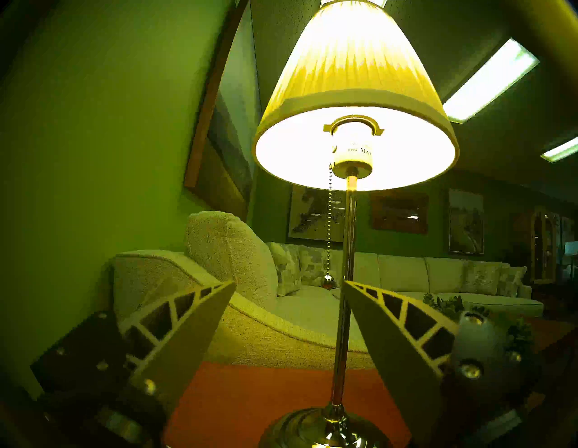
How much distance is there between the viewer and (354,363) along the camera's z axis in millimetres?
451

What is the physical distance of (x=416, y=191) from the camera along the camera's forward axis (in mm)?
3108

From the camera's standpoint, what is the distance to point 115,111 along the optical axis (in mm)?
419

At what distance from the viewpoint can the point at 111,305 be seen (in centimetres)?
46.5

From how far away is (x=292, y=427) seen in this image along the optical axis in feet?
0.677

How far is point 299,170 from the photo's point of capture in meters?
0.324

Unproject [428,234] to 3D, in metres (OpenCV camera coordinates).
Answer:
(2.036, 0.175, 3.024)

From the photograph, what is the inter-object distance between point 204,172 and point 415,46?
177.8 centimetres

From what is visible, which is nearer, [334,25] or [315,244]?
[334,25]

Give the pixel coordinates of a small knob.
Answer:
(328,282)

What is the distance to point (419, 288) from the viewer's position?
8.393 feet

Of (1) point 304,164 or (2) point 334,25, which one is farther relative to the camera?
(1) point 304,164

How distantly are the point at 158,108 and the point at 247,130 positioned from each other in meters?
1.124

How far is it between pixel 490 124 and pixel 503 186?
1778mm

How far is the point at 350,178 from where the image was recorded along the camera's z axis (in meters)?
0.240

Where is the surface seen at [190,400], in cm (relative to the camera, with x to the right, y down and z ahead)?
(-14.2, 25.9, 27.7)

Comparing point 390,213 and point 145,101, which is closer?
point 145,101

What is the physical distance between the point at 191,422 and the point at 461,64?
2.441 meters
